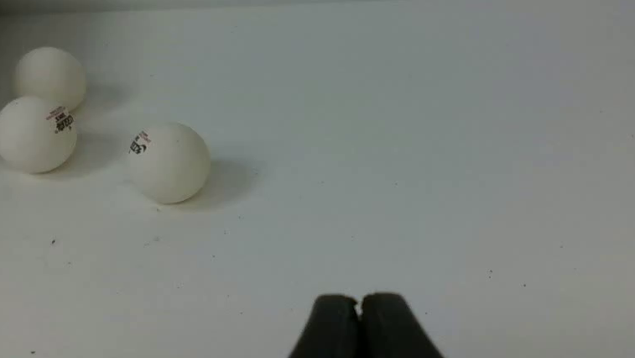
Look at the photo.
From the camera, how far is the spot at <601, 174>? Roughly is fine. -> 16 in
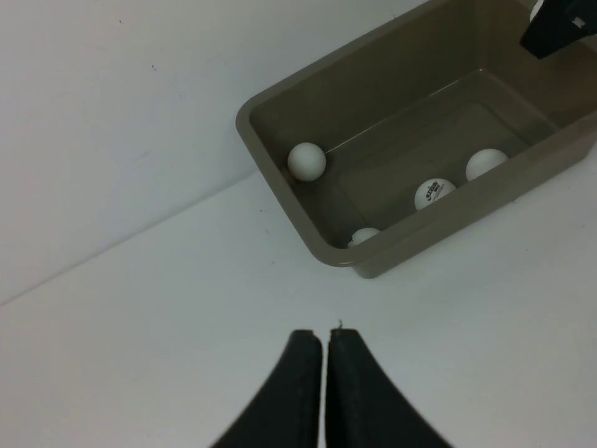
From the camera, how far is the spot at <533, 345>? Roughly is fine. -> 17 in
